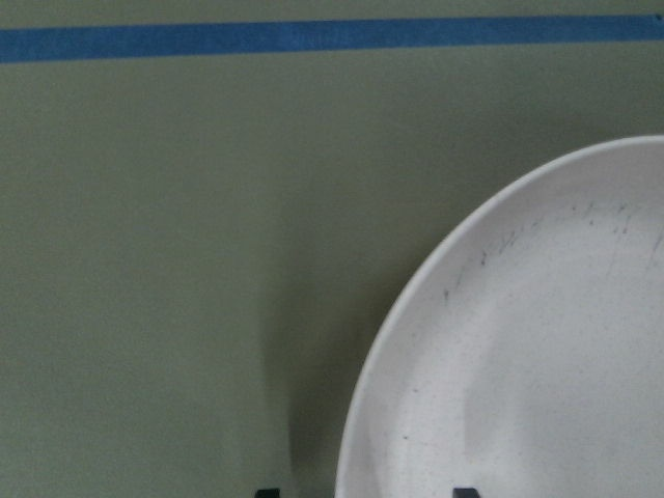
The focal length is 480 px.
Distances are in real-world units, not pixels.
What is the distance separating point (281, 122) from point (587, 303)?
0.420ft

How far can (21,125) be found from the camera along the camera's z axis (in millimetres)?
146

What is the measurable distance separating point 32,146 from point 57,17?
0.040 m

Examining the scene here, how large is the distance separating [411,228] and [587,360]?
0.271 ft

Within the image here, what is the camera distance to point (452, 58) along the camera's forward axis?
0.560 feet

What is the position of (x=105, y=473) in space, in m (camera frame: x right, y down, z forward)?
(-0.073, 0.071, 0.154)

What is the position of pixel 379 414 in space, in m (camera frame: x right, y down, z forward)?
(0.015, 0.053, 0.158)

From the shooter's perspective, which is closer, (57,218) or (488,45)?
(57,218)

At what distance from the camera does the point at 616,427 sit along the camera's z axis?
0.593 ft

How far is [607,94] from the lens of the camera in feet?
0.601

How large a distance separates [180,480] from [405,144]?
0.447 feet

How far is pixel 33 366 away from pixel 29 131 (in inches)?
2.85

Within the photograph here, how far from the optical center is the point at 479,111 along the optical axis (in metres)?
0.174

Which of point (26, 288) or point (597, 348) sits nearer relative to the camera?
point (26, 288)

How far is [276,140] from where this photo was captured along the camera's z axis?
0.160 metres

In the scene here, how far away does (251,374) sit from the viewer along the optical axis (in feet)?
0.532

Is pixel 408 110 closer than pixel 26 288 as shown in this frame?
No

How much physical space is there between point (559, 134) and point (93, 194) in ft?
0.538

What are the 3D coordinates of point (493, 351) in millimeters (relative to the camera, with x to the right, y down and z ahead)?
(57, 35, 170)

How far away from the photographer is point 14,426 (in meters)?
0.149

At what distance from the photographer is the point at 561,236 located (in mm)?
171
